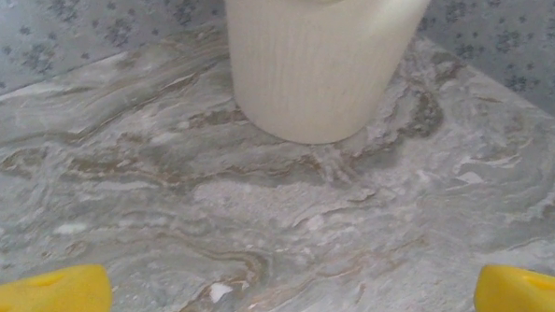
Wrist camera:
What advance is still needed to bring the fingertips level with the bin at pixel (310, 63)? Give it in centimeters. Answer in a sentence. The bin at pixel (310, 63) lies ahead of the gripper tips, along the gripper axis, by 31.7 centimetres.
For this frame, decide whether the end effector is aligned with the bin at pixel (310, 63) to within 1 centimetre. no
